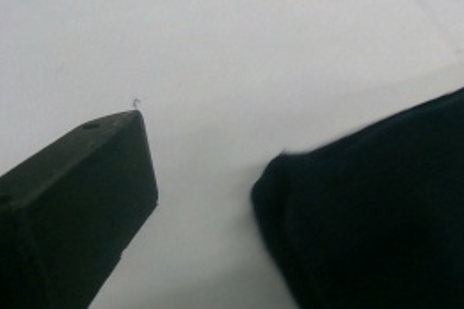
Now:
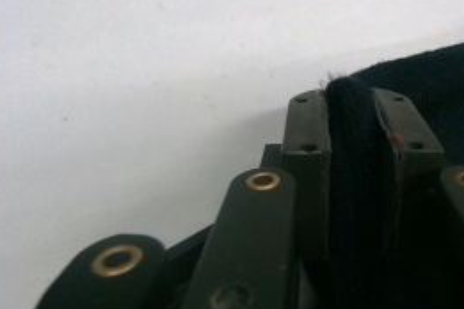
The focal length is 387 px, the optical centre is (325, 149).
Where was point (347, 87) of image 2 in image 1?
[329, 152]
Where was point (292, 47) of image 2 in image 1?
[286, 111]
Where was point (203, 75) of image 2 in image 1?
[216, 140]
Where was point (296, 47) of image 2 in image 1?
[289, 110]
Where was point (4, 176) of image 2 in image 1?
hidden
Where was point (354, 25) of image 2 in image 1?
[337, 87]
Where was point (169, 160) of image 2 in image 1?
[194, 213]
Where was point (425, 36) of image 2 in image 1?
[396, 93]
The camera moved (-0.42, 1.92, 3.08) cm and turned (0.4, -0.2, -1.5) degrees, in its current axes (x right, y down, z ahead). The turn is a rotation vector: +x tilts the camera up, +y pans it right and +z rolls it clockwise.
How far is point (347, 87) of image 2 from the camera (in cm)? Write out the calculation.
Same point in image 1: (329, 152)
Lens distortion: small
Without the rotation = (329, 152) rotated by (-0.4, 0.2, 1.5) degrees = (330, 155)
Shift in y = 155 - 87 = 68 px
Pixels from centre = 155 - 149 = 6 px
Depth = (focal length · move down - pixels from centre · move ahead) / shift = (387 · 1.92 - 6 · 3.08) / 68 = (743.04 - 18.48) / 68 = 724.56 / 68 = 10.7 cm
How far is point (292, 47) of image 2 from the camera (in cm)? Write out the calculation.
Same point in image 1: (286, 111)
Lens distortion: small
Without the rotation = (286, 111) rotated by (-0.4, 0.2, 1.5) degrees = (288, 113)
Shift in y = 113 - 47 = 66 px
Pixels from centre = 113 - 149 = -36 px
Depth = (focal length · move down - pixels from centre · move ahead) / shift = (387 · 1.92 - (-36) · 3.08) / 66 = (743.04 - (-110.88)) / 66 = 853.92 / 66 = 12.9 cm
